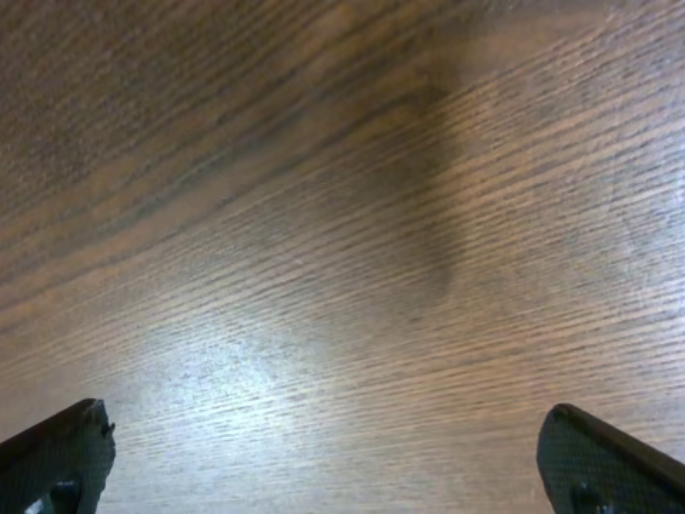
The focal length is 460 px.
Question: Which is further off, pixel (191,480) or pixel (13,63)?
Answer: pixel (191,480)

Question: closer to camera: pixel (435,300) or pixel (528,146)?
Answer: pixel (528,146)

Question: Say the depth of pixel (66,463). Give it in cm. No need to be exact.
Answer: 8

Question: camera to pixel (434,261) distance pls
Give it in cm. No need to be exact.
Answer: 13

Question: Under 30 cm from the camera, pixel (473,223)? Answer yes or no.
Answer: Yes.

